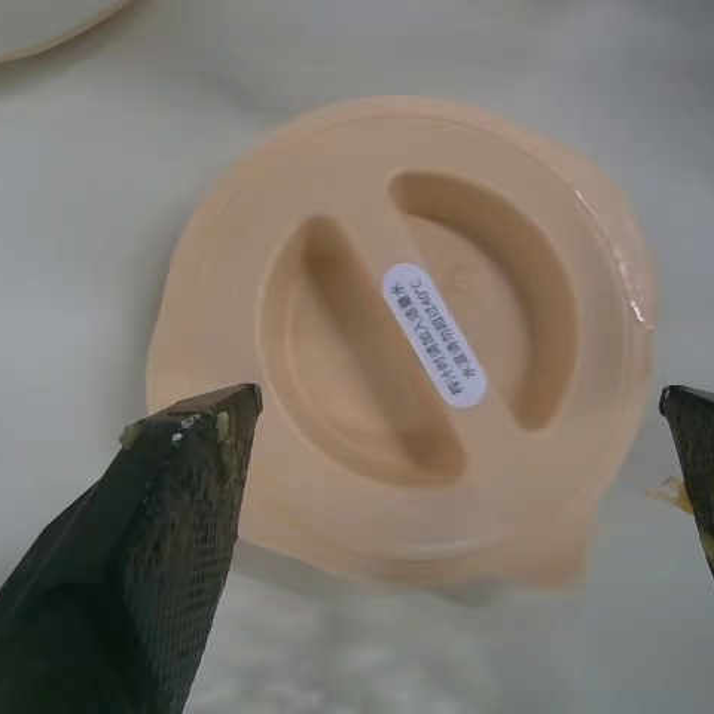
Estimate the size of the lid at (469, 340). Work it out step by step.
True size ≈ 12.0 cm
Endpoints: (166, 288), (648, 372)
Size in the image = sqrt((648 - 166)^2 + (372 - 288)^2) = 489 px
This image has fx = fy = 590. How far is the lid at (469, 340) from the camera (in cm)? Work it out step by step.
Distance = focal length * true size / size in the image = 590 * 12.0 / 489 = 14.5 cm
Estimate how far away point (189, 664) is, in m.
0.07
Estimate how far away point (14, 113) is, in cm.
16.5
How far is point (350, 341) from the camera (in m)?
0.14
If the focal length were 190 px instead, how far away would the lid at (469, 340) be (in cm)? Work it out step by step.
Distance = focal length * true size / size in the image = 190 * 12.0 / 489 = 4.7 cm
